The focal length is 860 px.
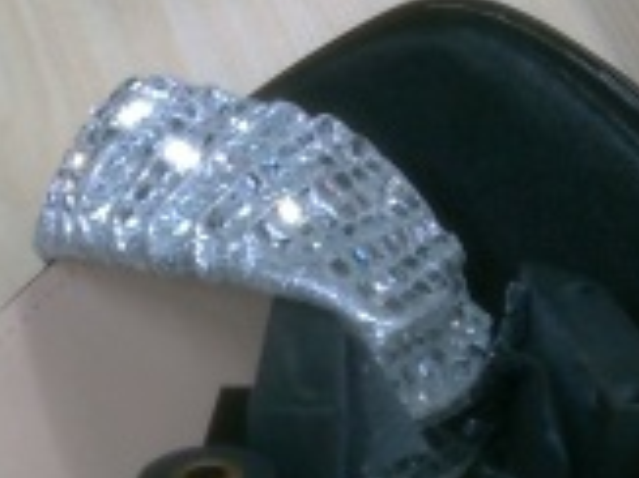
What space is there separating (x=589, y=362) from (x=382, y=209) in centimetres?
4.2

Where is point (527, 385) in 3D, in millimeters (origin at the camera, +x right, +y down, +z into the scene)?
(24, 17, 95)

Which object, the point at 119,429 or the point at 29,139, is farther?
the point at 29,139

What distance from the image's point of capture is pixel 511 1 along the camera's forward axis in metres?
0.241

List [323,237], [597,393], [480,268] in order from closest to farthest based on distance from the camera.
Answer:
[597,393] < [323,237] < [480,268]

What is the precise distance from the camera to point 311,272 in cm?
10.5

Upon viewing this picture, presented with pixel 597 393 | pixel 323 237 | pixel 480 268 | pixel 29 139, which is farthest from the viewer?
pixel 29 139

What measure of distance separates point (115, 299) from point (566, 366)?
0.322ft

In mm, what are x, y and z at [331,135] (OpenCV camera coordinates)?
(2, -15, 127)

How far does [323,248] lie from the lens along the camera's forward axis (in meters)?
0.108

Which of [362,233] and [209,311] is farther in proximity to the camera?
[209,311]

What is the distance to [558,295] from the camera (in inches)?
3.84

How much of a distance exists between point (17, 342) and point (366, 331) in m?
0.093

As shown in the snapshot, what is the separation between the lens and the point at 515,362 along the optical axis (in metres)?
0.101

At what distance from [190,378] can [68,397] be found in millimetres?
26

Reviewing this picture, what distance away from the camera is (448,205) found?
5.80 inches

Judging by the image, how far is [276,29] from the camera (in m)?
0.230

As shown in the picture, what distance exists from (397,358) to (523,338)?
0.016 meters

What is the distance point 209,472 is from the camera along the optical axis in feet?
0.238

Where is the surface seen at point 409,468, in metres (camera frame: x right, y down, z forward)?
(0.011, 0.028, 0.101)

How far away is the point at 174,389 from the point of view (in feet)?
0.493

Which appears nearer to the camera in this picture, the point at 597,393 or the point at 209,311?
the point at 597,393

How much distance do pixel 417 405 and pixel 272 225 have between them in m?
0.031
